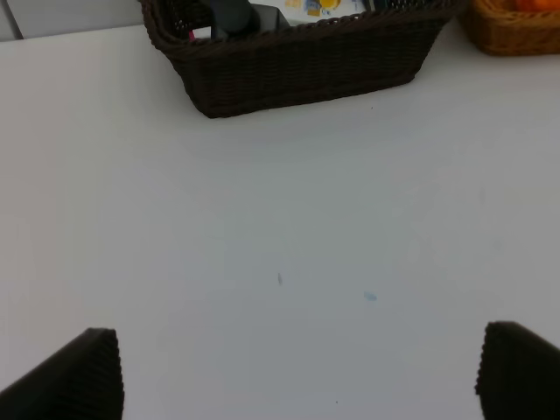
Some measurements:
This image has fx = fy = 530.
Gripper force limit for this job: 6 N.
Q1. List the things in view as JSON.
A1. ["dark brown woven basket", "light orange-tan woven basket", "black object in the dark basket", "orange object in the tan basket", "white tabletop", "dark gripper fingers"]

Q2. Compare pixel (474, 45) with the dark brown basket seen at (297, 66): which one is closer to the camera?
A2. the dark brown basket seen at (297, 66)

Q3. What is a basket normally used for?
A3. It is used for holding, storing or carrying things.

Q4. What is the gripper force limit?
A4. 6 N

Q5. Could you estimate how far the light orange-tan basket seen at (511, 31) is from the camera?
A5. about 53.5 centimeters

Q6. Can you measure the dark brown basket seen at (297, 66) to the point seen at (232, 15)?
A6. about 7.3 centimeters

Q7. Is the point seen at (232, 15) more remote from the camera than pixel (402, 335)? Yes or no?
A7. yes

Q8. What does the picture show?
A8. A mostly empty white surface with two woven baskets holding items along the far edge and dark gripper fingers at the lower corners.

